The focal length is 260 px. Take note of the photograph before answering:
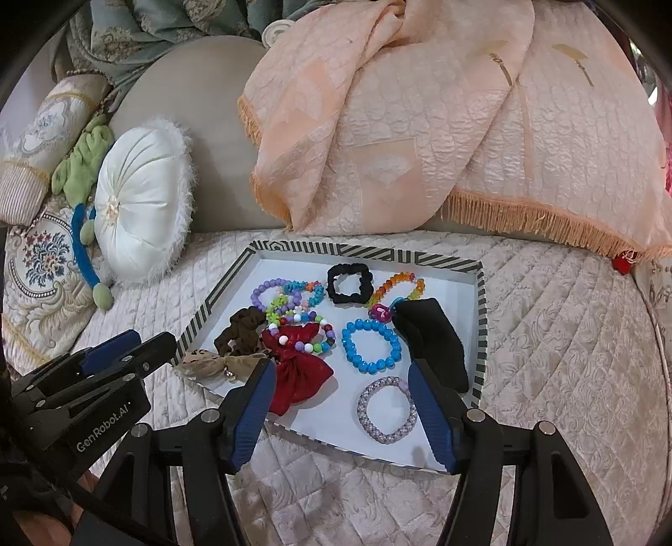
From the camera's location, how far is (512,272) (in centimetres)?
28.8

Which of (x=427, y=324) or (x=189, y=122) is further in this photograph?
(x=189, y=122)

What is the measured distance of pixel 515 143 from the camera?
226 mm

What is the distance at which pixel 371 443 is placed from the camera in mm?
199

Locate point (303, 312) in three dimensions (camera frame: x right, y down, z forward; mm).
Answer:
(-41, 16, 307)

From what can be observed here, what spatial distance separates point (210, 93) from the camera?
338 millimetres

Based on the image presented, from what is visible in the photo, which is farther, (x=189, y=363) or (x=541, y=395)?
(x=189, y=363)

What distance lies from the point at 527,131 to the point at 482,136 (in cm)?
6.9

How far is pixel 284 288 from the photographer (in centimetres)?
33.4

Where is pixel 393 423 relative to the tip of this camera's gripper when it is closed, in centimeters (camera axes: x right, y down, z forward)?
(4.8, 7.3, 7.8)

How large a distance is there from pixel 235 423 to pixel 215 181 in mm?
540

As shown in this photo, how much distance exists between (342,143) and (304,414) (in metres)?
0.352

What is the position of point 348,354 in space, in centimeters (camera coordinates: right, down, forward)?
(1.1, 5.6, 25.6)

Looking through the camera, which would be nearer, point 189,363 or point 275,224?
point 189,363

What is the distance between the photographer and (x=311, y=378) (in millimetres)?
235

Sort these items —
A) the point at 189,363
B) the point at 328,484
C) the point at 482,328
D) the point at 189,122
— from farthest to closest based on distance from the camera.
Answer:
1. the point at 189,122
2. the point at 189,363
3. the point at 482,328
4. the point at 328,484

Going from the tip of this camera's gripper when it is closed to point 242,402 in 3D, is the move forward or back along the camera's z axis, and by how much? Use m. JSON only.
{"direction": "back", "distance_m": 0.048}

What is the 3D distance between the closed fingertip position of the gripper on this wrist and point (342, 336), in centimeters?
14.7

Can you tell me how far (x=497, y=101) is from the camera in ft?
0.658

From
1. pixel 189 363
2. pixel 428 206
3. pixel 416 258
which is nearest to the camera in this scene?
pixel 189 363

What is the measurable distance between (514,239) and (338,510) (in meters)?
0.419

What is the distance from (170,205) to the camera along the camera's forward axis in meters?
0.385

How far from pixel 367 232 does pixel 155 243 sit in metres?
0.396

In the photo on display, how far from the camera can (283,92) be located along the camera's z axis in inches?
11.58

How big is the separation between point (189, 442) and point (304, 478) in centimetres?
17.3

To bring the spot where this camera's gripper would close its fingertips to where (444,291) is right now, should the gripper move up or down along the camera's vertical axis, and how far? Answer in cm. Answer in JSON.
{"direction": "up", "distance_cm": 4.5}

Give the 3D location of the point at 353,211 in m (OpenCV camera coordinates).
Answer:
(0.023, -0.131, 0.379)
